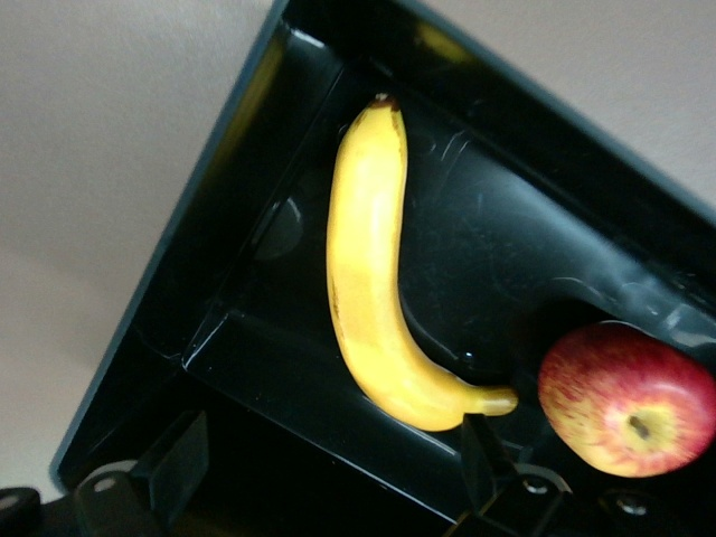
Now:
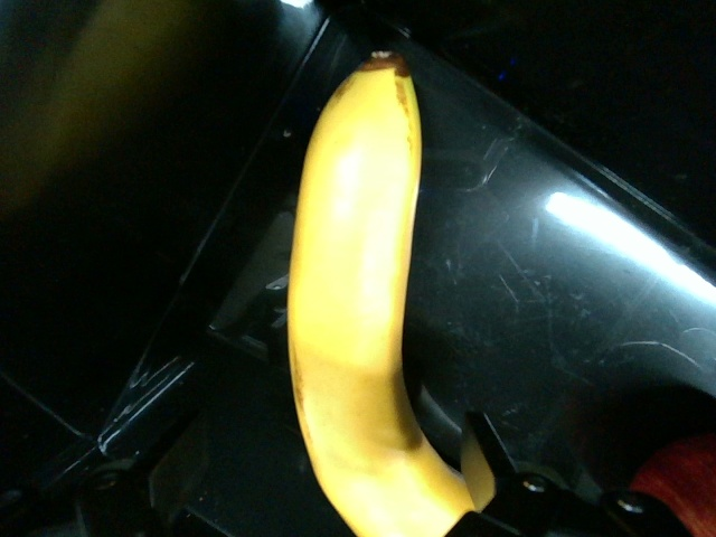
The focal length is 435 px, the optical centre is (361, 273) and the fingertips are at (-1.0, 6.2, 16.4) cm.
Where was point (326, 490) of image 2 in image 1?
[352, 369]
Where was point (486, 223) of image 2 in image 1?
[448, 197]
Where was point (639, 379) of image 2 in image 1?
[547, 296]
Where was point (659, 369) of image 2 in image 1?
[559, 289]
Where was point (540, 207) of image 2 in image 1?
[483, 187]
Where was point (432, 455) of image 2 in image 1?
[418, 350]
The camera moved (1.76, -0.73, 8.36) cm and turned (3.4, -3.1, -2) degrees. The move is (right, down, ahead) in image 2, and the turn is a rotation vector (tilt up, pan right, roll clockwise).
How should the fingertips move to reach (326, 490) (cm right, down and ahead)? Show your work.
Match in image 1: (352, 369)
Lens distortion: small
Corrected for the turn = (352, 369) rotated by (-3.4, 3.1, 2) degrees = (372, 397)
Parallax in y = 397 - 490 = -93 px
Pixels from centre = 397 - 273 = 124 px
Depth = (focal length × move down - pixels from centre × move ahead) / parallax = (435 × (-0.73) - 124 × 8.36) / (-93) = (-317.55 - 1036.64) / (-93) = -1354.19 / (-93) = 14.6 cm
Right of the camera = (x - centre x) × depth / focal length = (326 - 361) × 14.6 / 435 = -1.2 cm
Down from the camera = (y - centre y) × depth / focal length = (490 - 273) × 14.6 / 435 = 7.3 cm
From the fingertips = (right, down, depth) - fingertips = (-1.2, 7.3, 14.6) - (-1.0, 6.2, 16.4) = (-0.2, 1.1, -1.8) cm
Is that point where the fingertips would close? yes
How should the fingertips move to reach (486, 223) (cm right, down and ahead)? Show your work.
Match in image 1: (448, 197)
Lens distortion: small
Corrected for the turn = (448, 197) rotated by (-3.4, 3.1, 2) degrees = (474, 226)
Parallax in x = 474 - 486 = -12 px
Pixels from centre = 474 - 361 = 113 px
Depth = (focal length × move right - pixels from centre × move ahead) / parallax = (435 × 1.76 - 113 × 8.36) / (-12) = (765.6 - 944.68) / (-12) = -179.08 / (-12) = 14.9 cm
Right of the camera = (x - centre x) × depth / focal length = (486 - 361) × 14.9 / 435 = 4.3 cm
Down from the camera = (y - centre y) × depth / focal length = (223 - 273) × 14.9 / 435 = -1.7 cm
From the fingertips = (right, down, depth) - fingertips = (4.3, -1.7, 14.9) - (-1.0, 6.2, 16.4) = (5.3, -7.9, -1.5) cm
Is that point where the fingertips would close? no
